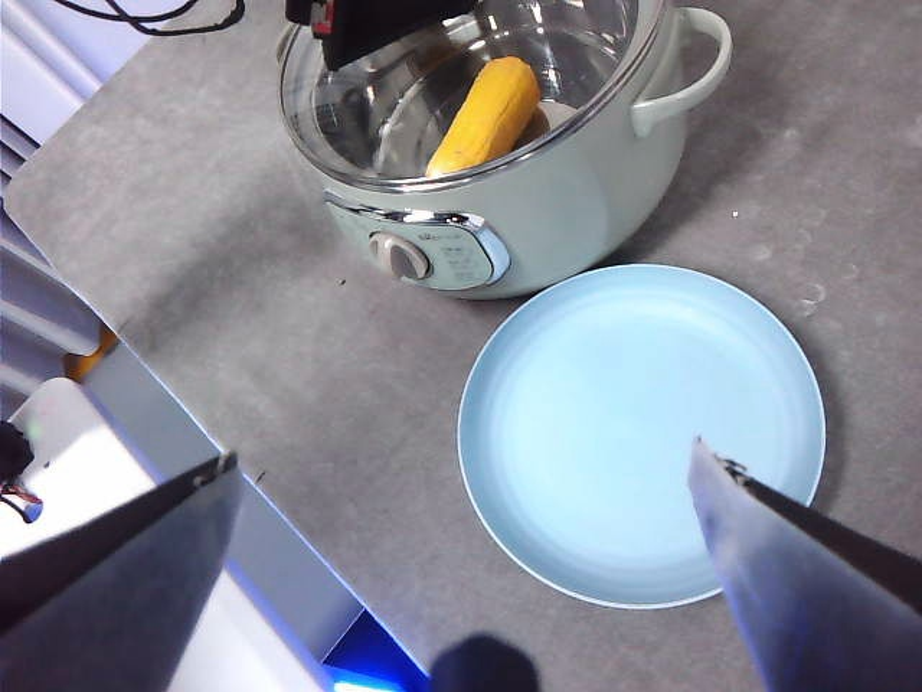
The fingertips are 26 centimeters off the work surface.
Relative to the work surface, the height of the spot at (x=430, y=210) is 12 centimeters.
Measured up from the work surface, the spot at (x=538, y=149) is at 13 centimeters.
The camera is 38 centimeters above the work surface.
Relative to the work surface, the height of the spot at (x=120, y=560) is 32 centimeters.
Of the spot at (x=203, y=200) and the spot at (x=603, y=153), the spot at (x=203, y=200) is lower.
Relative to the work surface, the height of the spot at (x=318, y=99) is 12 centimeters.
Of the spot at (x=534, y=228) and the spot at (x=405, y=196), the spot at (x=534, y=228) is lower.
